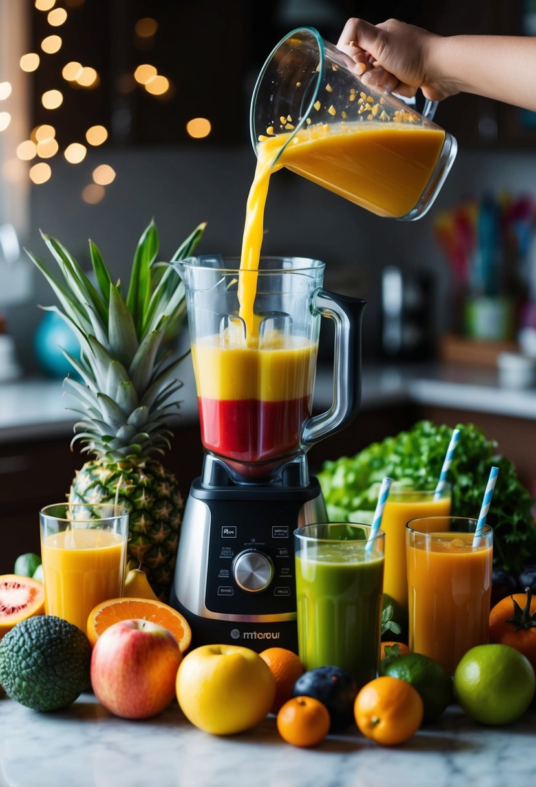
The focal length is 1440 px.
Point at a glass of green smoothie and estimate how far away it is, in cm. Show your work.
Location: (339, 597)
Endpoints: (335, 523), (358, 685)
Size in the image = sqrt((358 - 335)^2 + (685 - 523)^2) = 164 px
True size ≈ 14.7 cm
Distance from the camera = focal length * true size / size in the image = 1440 * 14.7 / 164 = 129.1 cm
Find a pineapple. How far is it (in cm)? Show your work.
Location: (128, 391)
Endpoints: (94, 243), (163, 598)
Size in the image = sqrt((163 - 94)^2 + (598 - 243)^2) = 362 px
True size ≈ 38.3 cm
Distance from the camera = focal length * true size / size in the image = 1440 * 38.3 / 362 = 152.4 cm
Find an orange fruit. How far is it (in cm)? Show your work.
Location: (138, 613)
Endpoints: (90, 612), (187, 622)
Size in the image = sqrt((187 - 90)^2 + (622 - 612)^2) = 98 px
True size ≈ 9.2 cm
Distance from the camera = focal length * true size / size in the image = 1440 * 9.2 / 98 = 135.2 cm
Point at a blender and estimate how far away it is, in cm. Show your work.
Location: (258, 441)
Endpoints: (236, 643), (277, 259)
Size in the image = sqrt((277 - 236)^2 + (643 - 259)^2) = 386 px
True size ≈ 37.5 cm
Distance from the camera = focal length * true size / size in the image = 1440 * 37.5 / 386 = 139.9 cm
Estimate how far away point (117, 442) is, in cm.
153.6
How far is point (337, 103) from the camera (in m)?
1.428
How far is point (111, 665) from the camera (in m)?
1.249
